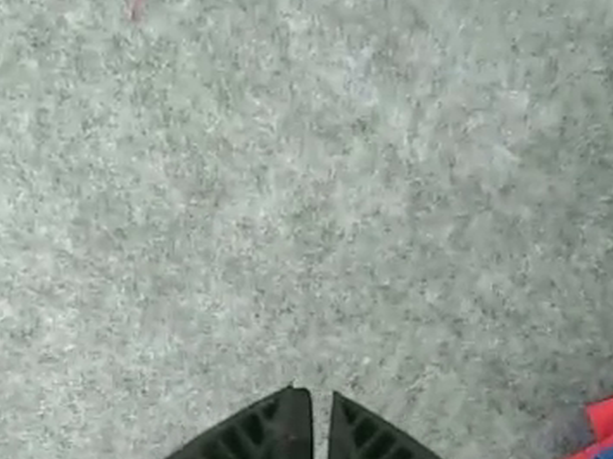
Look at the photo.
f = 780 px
Q1. depth from camera for the point at (524,62)
(Unit: cm) Roughly is fine.
A1. 22

Q2. depth from camera for the point at (125,138)
(Unit: cm) Roughly is fine.
A2. 23

Q3. depth from camera for the point at (513,342)
(Unit: cm) Roughly is fine.
A3. 24

Q4. depth from camera for the point at (496,78)
(Unit: cm) Roughly is fine.
A4. 22

